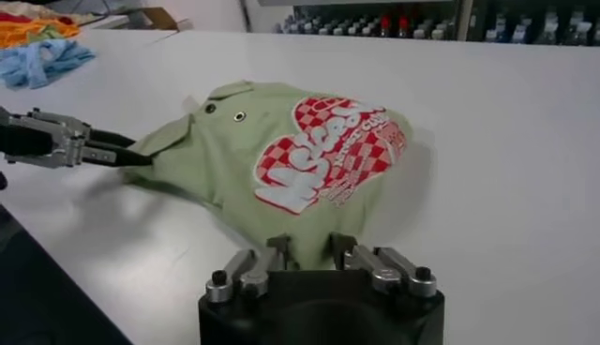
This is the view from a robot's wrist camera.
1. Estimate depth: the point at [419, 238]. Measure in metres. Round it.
I'd estimate 0.25 metres.
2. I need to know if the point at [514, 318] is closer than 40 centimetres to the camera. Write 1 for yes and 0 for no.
1
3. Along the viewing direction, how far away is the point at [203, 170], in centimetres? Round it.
It's 33 centimetres away.
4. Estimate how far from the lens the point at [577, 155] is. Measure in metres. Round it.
The camera is 0.28 metres from the point at [577, 155].
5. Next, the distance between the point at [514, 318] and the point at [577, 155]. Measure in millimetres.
Straight line: 186 millimetres.
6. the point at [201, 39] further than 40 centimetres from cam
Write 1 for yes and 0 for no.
1
